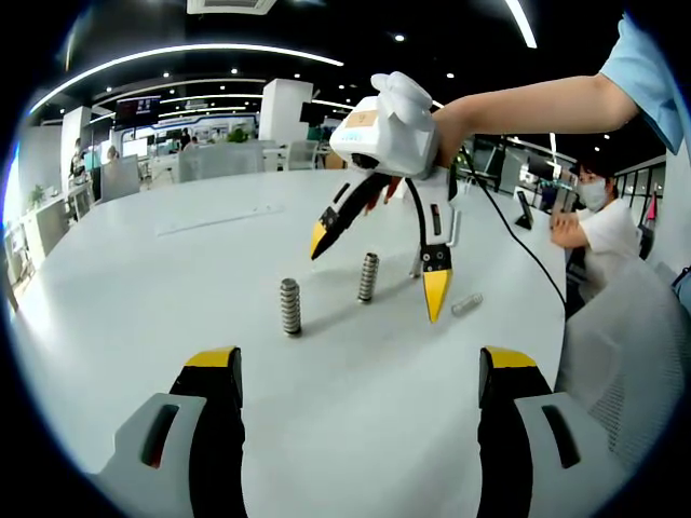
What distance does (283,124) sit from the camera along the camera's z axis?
4.539 meters

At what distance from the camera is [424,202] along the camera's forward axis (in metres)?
0.183

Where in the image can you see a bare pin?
[468,303]

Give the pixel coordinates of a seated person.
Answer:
(599,220)

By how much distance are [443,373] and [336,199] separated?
0.205m

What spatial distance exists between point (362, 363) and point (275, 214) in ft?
1.322

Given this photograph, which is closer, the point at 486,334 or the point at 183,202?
the point at 486,334

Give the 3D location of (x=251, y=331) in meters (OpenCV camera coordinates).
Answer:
(-0.098, 0.076, 0.192)

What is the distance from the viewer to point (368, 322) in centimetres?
22.5

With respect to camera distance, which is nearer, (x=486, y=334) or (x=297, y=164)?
(x=486, y=334)

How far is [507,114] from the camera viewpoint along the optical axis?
16.1 centimetres

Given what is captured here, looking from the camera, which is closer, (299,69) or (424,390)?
(424,390)

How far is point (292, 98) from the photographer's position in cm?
440.7

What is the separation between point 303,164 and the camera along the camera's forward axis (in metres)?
3.143

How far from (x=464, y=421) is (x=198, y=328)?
252mm

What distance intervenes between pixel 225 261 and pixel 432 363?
0.292 metres

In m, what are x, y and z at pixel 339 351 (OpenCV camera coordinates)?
(-0.013, 0.087, 0.187)

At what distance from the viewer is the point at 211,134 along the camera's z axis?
4.466 m

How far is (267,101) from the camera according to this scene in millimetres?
4317
